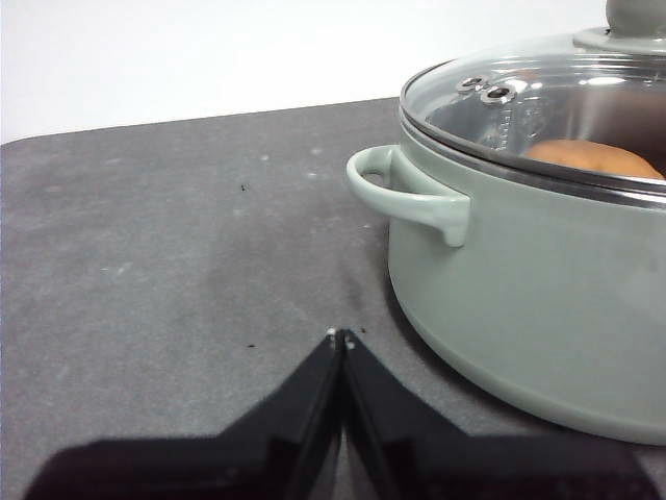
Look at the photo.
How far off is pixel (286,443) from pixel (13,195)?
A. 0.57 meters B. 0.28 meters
A.
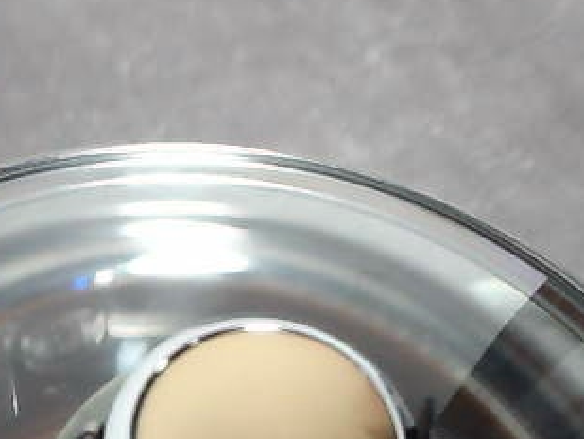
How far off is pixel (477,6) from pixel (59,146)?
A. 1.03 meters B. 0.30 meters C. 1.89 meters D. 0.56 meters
B.
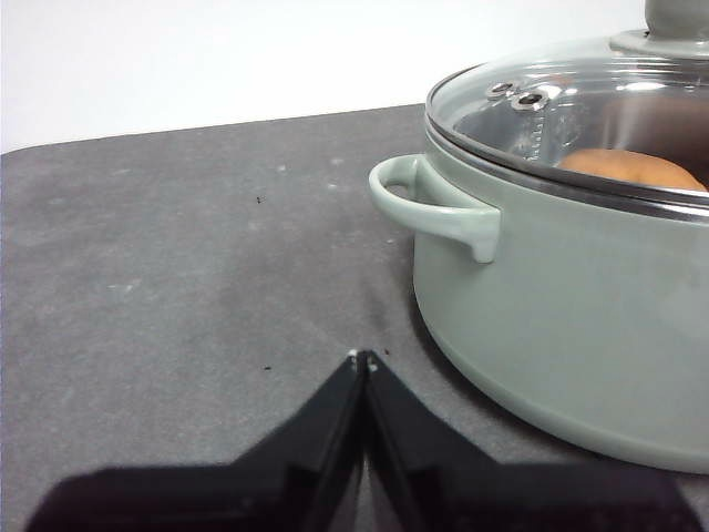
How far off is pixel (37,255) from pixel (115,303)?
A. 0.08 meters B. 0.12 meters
B.
